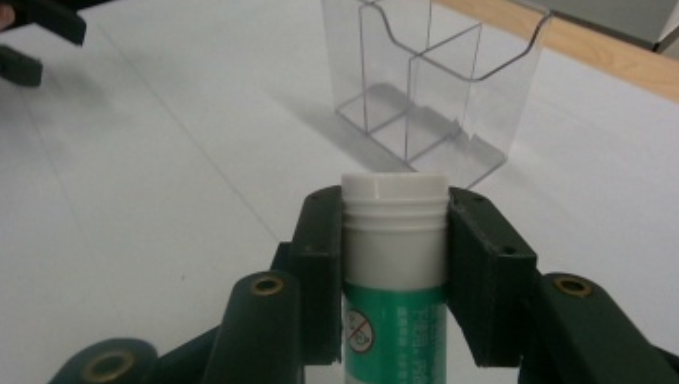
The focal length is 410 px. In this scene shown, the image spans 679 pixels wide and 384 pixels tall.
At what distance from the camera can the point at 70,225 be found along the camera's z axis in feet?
0.878

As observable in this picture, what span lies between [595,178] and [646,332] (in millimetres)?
104

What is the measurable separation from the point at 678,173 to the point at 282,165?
264 mm

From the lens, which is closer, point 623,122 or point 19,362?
point 19,362

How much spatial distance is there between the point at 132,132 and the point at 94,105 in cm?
6.0

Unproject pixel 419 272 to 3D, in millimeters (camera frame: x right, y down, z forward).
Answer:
(18, 18, 89)

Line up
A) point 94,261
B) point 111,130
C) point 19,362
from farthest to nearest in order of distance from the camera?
point 111,130 → point 94,261 → point 19,362

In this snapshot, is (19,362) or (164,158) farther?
(164,158)

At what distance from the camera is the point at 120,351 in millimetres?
62

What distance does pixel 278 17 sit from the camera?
0.445 m

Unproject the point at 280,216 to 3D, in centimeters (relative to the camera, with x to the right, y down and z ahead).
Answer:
(-3.7, 1.5, 25.9)

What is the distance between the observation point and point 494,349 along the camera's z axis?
75 millimetres

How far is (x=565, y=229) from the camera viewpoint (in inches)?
9.23

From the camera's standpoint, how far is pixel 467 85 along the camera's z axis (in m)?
0.198

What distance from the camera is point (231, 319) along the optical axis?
6.3cm

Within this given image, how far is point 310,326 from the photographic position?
7.6 centimetres

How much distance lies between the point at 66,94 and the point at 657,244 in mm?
464

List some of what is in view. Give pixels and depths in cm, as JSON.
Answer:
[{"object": "tube", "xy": [392, 274], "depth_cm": 8.8}]
